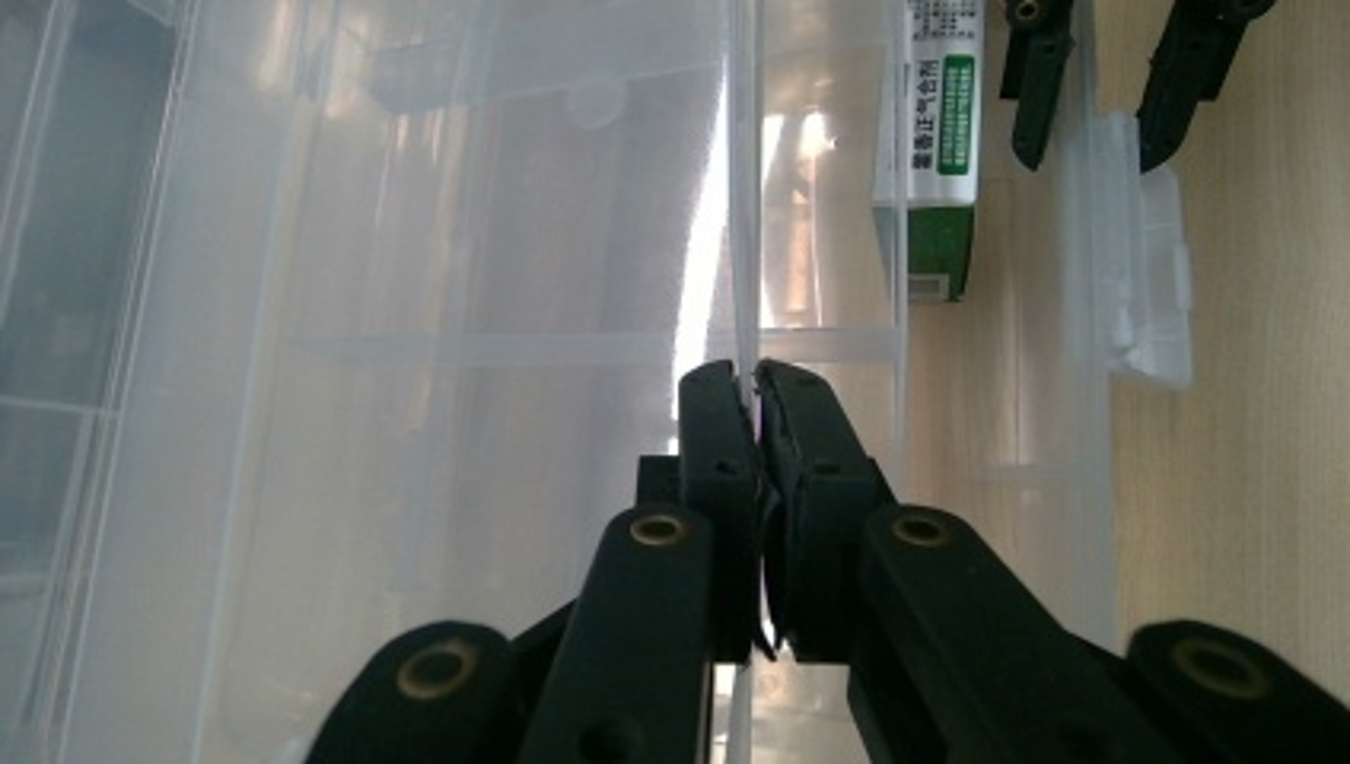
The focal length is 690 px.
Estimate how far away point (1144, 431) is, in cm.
24.1
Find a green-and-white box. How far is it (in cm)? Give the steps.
Position in the image: (940, 65)
Edges: (879, 148), (974, 152)
Apparent span = √((974 − 879)² + (152 − 148)²) = 95 px
Actual span ≈ 2.5 cm
Distance from the camera = focal length × actual span / apparent span = 690 × 2.5 / 95 = 18.2 cm
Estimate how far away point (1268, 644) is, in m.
0.219
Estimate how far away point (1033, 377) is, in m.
0.257
